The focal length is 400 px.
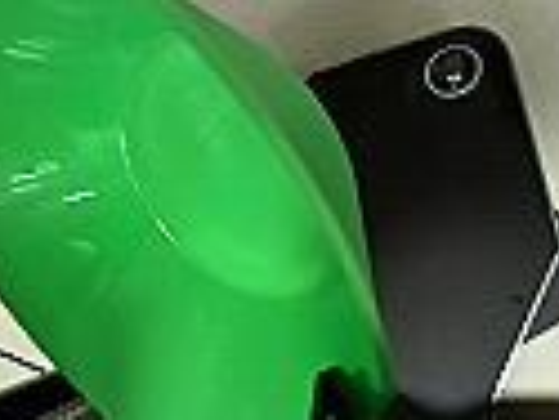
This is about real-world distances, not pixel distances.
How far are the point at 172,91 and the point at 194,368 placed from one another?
131mm

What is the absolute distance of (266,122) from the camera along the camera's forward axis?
0.313 ft

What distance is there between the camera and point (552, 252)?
1.242 ft

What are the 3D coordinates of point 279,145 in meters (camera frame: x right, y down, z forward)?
(0.000, -0.015, 0.096)

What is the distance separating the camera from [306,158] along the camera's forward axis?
0.334 ft

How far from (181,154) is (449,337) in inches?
13.70

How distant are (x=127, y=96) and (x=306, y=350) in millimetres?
141

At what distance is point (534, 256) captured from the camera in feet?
1.259

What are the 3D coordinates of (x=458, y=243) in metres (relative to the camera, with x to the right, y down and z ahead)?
(0.184, 0.035, 0.413)

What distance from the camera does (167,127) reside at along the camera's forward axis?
7.59 inches

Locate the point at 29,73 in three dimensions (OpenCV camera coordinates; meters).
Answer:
(-0.109, -0.060, 0.178)

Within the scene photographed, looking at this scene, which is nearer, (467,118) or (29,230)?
(29,230)

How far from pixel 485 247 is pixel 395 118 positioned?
0.167 m

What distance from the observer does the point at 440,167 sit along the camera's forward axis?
1.397 feet

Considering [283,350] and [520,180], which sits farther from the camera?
[520,180]

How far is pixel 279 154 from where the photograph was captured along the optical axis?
96mm

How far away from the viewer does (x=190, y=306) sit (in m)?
0.204

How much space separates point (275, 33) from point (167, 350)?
787 millimetres

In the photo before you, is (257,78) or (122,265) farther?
(122,265)

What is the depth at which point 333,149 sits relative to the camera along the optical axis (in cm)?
12.8

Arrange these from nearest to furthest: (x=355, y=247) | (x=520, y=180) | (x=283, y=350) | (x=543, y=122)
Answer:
(x=355, y=247), (x=283, y=350), (x=520, y=180), (x=543, y=122)

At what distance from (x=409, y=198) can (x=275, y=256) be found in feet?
0.942

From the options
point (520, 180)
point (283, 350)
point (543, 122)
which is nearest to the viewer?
point (283, 350)
